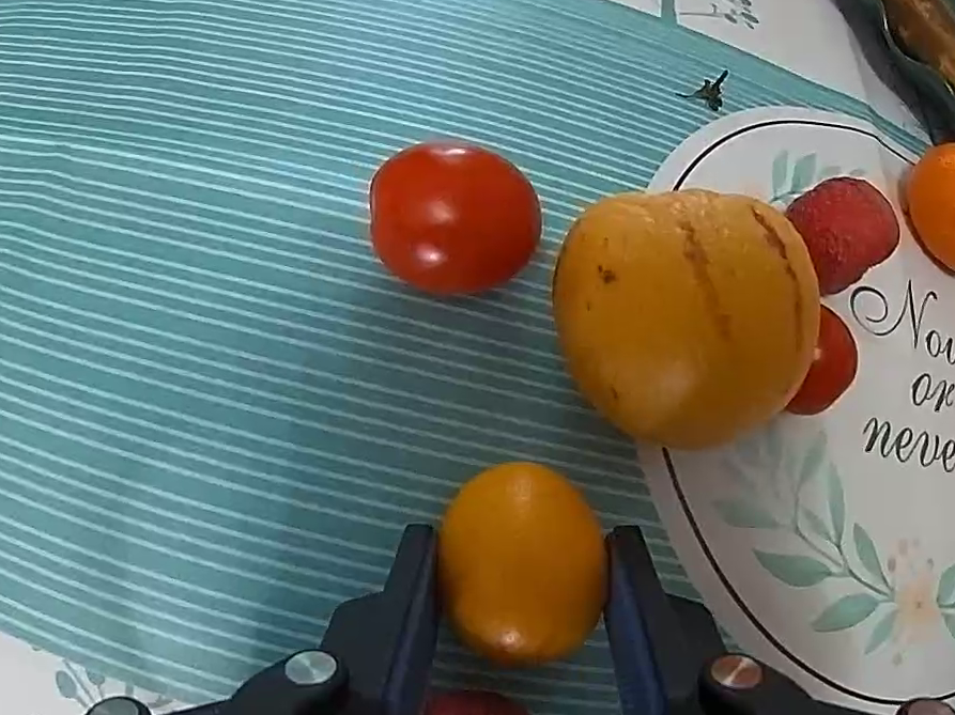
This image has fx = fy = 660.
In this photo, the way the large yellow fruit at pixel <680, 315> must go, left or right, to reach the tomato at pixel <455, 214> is left.
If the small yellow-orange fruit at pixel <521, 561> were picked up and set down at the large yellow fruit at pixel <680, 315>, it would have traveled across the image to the right.
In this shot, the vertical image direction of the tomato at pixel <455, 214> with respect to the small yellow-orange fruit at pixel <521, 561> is up.
